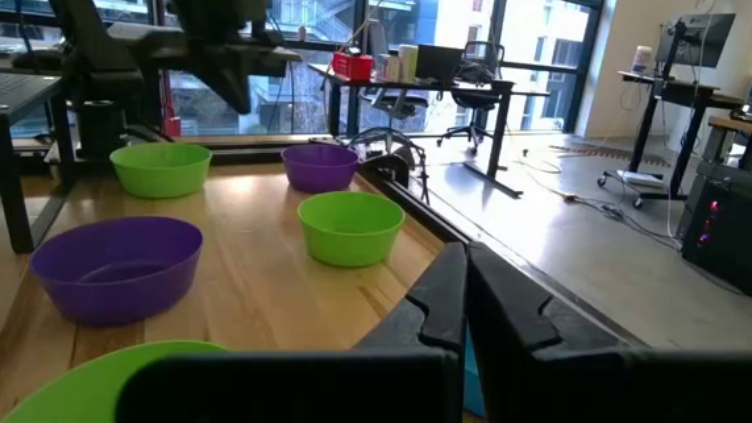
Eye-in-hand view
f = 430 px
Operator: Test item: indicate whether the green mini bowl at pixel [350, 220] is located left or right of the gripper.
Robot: left
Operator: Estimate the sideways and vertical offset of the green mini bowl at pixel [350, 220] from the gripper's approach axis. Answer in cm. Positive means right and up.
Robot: [-10.6, -16.8]
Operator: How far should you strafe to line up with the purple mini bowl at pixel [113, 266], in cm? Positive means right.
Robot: -30.0
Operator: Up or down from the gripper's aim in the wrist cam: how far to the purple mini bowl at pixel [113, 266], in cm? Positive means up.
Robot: -15.0
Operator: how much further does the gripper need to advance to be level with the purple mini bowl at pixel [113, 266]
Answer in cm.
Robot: 24.1
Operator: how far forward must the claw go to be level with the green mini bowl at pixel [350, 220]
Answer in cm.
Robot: 38.2
